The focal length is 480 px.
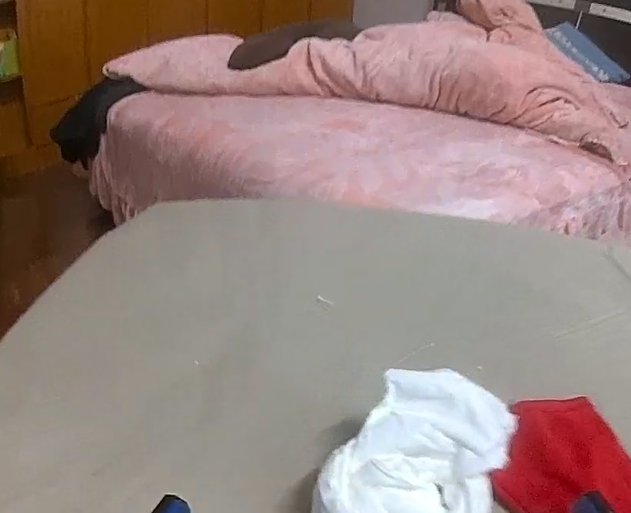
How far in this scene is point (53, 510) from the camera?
5.94 inches

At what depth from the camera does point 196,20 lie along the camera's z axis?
2.688 metres

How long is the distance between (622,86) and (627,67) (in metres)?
0.128

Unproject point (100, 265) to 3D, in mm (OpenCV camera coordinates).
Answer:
(-157, 0, 321)

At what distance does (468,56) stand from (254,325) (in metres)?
0.865

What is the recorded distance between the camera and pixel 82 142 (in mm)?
1449

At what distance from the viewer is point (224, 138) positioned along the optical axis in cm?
76.6

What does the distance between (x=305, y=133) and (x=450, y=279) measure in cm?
52.4

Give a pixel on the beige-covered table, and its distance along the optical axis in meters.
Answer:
[243,338], 0.241 meters

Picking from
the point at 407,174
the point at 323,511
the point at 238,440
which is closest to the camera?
the point at 323,511

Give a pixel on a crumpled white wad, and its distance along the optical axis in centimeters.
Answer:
(413, 492), 12.0 centimeters

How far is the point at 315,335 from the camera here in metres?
0.240

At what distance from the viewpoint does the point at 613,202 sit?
2.492ft

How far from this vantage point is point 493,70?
87.0 cm

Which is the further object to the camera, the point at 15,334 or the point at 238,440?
the point at 15,334

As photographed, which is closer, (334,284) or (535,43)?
(334,284)

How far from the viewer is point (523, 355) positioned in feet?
0.730

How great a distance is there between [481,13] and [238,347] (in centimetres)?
148.8

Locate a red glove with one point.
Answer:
(564, 456)

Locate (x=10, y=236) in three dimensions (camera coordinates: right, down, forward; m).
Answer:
(-1.318, -0.160, 1.747)
